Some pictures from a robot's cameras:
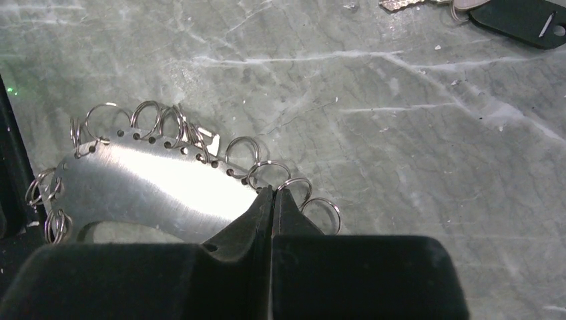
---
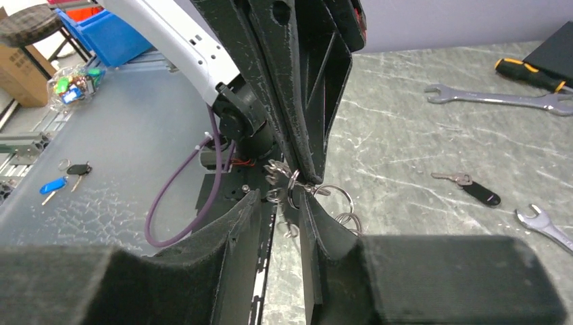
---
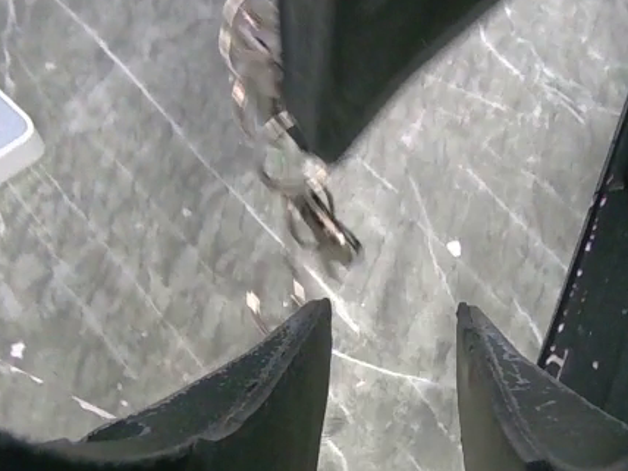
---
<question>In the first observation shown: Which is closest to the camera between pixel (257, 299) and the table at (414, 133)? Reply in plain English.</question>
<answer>That would be pixel (257, 299).</answer>
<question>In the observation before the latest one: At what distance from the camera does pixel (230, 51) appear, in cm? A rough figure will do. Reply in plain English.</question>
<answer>14 centimeters.</answer>
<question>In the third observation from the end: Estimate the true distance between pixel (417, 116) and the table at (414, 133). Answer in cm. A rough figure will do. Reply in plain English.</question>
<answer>Looks like 1 centimeter.</answer>
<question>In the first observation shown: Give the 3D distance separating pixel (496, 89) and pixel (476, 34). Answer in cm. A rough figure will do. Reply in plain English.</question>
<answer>Around 3 centimeters.</answer>
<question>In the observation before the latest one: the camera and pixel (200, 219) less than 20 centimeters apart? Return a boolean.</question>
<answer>False</answer>
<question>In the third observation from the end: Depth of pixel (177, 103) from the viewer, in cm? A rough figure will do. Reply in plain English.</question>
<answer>Roughly 16 centimeters from the viewpoint.</answer>
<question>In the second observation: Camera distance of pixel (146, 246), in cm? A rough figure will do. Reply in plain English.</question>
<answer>It's about 42 centimeters away.</answer>
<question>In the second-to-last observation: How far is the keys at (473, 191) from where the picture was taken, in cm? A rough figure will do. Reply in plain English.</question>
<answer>40 centimeters, roughly.</answer>
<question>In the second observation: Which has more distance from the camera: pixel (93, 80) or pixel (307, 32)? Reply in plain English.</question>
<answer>Pixel (93, 80) is the farther one.</answer>
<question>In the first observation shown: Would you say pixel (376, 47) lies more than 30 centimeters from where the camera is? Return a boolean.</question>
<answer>False</answer>
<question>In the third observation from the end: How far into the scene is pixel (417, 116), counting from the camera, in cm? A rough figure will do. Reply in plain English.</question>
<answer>Roughly 15 centimeters.</answer>
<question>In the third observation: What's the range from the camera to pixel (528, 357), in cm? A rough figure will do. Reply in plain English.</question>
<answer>I'd say 36 centimeters.</answer>
